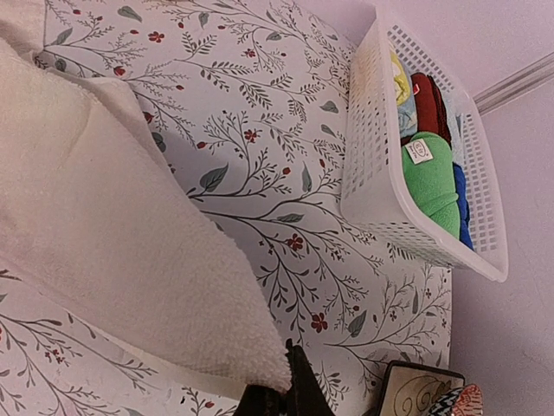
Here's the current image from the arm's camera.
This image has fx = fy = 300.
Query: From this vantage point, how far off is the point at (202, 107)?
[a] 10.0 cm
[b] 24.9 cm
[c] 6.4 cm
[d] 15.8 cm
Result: b
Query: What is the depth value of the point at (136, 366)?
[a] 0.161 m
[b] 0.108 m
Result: a
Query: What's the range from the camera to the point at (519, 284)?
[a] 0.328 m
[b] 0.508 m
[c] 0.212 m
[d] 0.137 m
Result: a
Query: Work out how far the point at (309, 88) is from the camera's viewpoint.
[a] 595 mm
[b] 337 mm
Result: b
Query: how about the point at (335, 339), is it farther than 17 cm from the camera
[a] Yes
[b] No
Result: a
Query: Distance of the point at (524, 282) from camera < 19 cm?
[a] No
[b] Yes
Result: a
